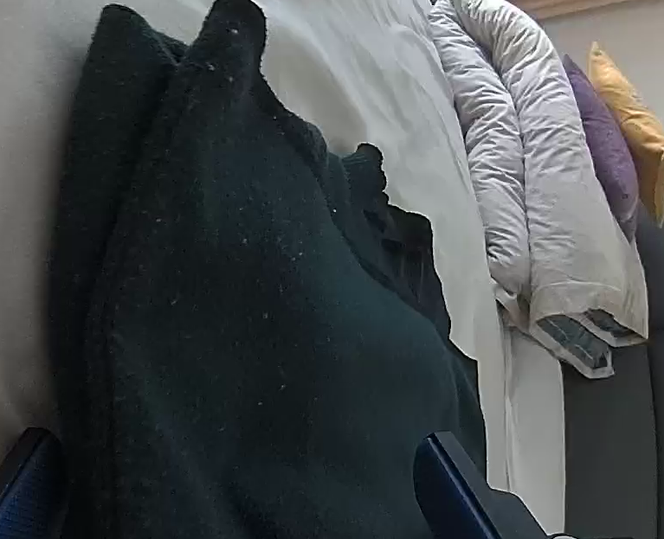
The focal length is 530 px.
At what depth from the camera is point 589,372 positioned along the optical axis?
4.860 ft

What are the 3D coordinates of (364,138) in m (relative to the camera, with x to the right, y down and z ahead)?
(0.027, -0.101, 0.404)

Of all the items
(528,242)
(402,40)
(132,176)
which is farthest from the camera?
(528,242)

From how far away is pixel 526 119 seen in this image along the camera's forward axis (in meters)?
1.17

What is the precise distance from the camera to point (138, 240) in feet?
0.42

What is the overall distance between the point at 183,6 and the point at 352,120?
0.20 meters

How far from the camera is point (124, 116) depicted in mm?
138

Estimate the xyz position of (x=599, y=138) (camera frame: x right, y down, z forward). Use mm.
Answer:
(690, -330, 1199)

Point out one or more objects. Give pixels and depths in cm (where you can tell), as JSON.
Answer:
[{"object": "rolled grey duvet", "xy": [531, 170], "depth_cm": 114.3}, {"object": "dark green knitted garment", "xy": [246, 361]}]

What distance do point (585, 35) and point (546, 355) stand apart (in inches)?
70.96

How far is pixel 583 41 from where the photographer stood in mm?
2233

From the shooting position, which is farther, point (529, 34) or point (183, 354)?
point (529, 34)

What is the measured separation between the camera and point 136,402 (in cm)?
11.2

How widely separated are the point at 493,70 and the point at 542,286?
0.57 meters

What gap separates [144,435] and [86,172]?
0.07 m

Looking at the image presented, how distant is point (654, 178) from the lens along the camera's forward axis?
4.072 feet

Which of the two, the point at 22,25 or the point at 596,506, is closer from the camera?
the point at 22,25

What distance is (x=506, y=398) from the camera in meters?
1.18
